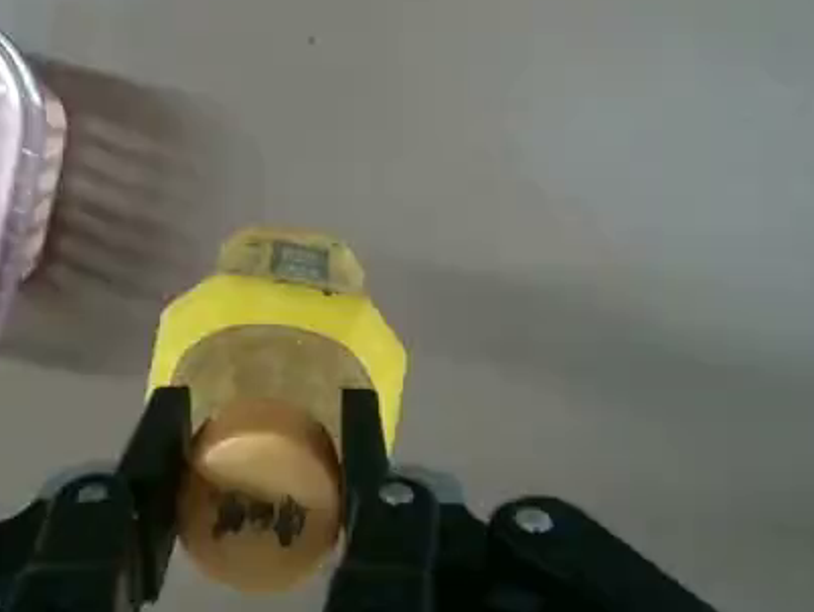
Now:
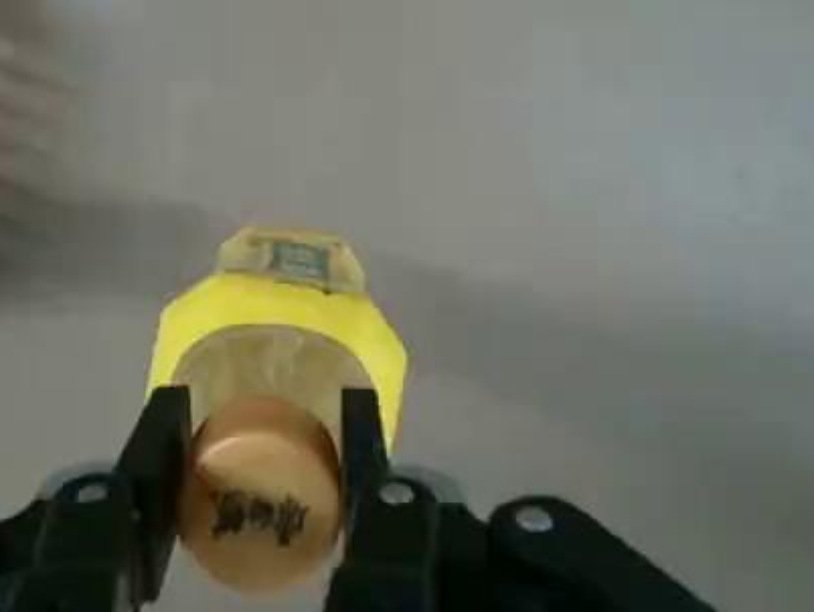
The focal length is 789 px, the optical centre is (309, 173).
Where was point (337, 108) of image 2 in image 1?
[428, 177]
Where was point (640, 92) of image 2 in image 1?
[679, 147]
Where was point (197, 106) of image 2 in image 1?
[310, 183]
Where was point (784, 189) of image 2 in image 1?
[802, 220]
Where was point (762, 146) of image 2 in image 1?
[781, 185]
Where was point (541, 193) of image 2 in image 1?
[603, 237]
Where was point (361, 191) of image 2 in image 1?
[453, 246]
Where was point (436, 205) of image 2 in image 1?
[516, 253]
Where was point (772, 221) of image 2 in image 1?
[794, 247]
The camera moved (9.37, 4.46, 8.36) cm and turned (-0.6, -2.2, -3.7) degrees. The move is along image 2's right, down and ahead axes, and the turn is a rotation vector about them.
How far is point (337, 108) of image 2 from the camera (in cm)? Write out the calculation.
Match in image 1: (428, 177)
Lens distortion: small
Corrected for the turn = (428, 177) rotated by (0.6, 2.2, 3.7) degrees = (459, 177)
Parallax in x = 459 − 337 = 122 px
Pixels from centre = 459 − 309 = 150 px
Depth = (focal length × move right − pixels from centre × move ahead) ÷ parallax = (789 × 9.37 − 150 × 8.36) ÷ 122 = (7392.93 − 1254) ÷ 122 = 6138.93 ÷ 122 = 50.3 cm
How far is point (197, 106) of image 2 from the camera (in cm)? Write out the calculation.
Match in image 1: (310, 183)
Lens distortion: small
Corrected for the turn = (310, 183) rotated by (0.6, 2.2, 3.7) degrees = (340, 176)
Parallax in x = 340 − 197 = 143 px
Pixels from centre = 340 − 309 = 31 px
Depth = (focal length × move right − pixels from centre × move ahead) ÷ parallax = (789 × 9.37 − 31 × 8.36) ÷ 143 = (7392.93 − 259.16) ÷ 143 = 7133.77 ÷ 143 = 49.9 cm
